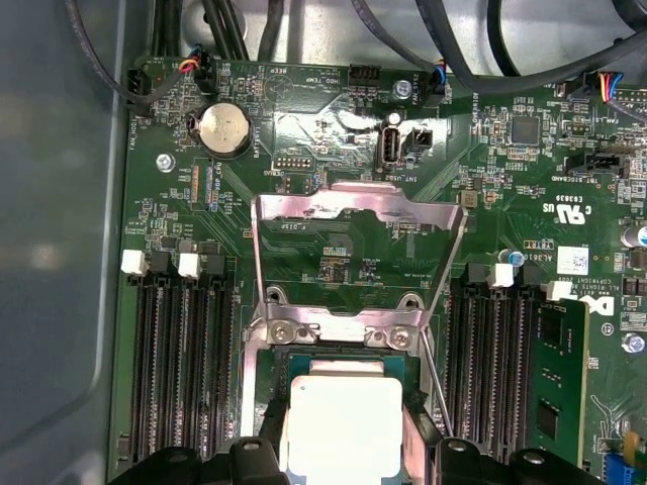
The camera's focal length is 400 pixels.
The motherboard at pixel column 334, row 253 appears at a camera distance of 16 centimetres.
The cpu at pixel column 340, row 424 has a depth from the camera of 15 centimetres.
The estimated distance from the cpu at pixel column 340, row 424 to the motherboard at pixel column 334, row 253 is 7 centimetres.
Out of pixel column 67, row 105 and pixel column 518, row 393, the one further from the camera is pixel column 518, row 393.
Judging by eye, pixel column 144, row 432 is 16 centimetres from the camera.
Between pixel column 36, row 219 and pixel column 346, row 351, the greater distance from the camera belongs to pixel column 346, row 351.
Pixel column 483, row 287 is at a depth of 16 centimetres.
